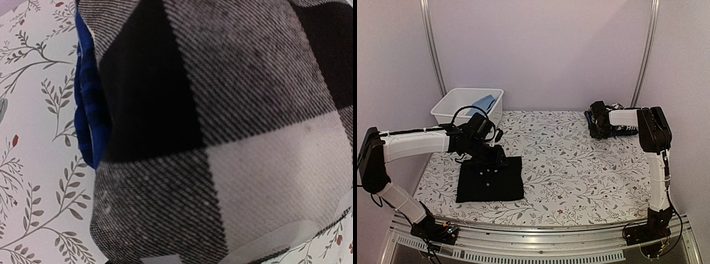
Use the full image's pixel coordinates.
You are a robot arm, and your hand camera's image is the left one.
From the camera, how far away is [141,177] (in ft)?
0.141

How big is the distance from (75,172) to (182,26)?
0.326 ft

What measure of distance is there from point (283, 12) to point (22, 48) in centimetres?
18.1

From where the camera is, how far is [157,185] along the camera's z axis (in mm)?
43

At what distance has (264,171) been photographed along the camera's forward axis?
4.1cm

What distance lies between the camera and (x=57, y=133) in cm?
10.2

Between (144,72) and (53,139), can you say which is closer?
(144,72)

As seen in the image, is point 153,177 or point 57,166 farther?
point 57,166

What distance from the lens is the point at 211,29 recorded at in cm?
3.8

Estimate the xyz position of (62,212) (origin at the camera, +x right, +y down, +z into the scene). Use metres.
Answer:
(-0.072, 0.051, 0.094)

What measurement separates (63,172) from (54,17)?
13.1 cm

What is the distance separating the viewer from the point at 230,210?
42 millimetres

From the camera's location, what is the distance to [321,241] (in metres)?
0.098

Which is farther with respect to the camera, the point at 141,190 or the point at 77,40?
the point at 77,40

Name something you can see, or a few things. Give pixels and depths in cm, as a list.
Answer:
- checked shirt (220,138): 4.1 cm

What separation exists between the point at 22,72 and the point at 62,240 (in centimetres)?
12.8

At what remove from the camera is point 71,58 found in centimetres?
11.1

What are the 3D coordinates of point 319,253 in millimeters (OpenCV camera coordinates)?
(113, 98, 97)
